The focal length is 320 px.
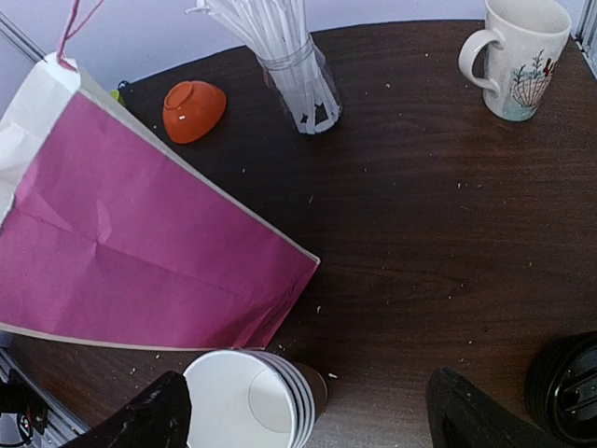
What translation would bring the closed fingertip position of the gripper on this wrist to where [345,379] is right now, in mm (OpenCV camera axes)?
(39, 96, 183)

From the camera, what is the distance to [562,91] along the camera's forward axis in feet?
0.990

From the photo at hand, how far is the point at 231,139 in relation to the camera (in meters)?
0.440

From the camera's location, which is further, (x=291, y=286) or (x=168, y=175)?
(x=291, y=286)

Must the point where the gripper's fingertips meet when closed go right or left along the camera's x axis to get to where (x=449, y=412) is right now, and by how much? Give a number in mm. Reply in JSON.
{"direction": "right", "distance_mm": 41}

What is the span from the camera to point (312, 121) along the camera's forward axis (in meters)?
0.378

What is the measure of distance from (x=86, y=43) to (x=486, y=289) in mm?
891

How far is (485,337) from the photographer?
9.70 inches

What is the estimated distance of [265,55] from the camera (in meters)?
0.281

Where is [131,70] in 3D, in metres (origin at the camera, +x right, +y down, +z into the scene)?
(-0.420, -0.369, 0.636)

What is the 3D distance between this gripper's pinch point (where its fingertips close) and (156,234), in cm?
10.4

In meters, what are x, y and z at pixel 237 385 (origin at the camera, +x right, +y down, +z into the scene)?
(-0.053, 0.132, 0.229)

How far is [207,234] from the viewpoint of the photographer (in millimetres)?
176

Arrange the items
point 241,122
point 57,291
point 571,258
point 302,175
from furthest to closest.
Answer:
1. point 241,122
2. point 302,175
3. point 571,258
4. point 57,291

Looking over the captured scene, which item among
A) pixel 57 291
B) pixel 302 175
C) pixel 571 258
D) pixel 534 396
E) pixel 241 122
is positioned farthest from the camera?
pixel 241 122

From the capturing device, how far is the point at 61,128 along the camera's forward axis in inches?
3.46

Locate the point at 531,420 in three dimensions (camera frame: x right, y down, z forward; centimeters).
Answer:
(21.2, 18.5, 19.9)

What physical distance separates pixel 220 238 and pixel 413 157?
247 millimetres

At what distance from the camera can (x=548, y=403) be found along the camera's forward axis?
15.3cm

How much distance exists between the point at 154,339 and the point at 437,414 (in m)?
0.163

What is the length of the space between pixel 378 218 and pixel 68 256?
281mm

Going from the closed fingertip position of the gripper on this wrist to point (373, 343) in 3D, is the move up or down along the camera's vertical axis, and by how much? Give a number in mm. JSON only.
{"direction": "down", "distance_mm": 61}

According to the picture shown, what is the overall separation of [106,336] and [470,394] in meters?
0.168

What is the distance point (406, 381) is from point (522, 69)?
323mm

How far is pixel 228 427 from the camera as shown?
0.214 m

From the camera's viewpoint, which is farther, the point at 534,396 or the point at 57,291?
the point at 534,396

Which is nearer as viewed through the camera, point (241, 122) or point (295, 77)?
point (295, 77)
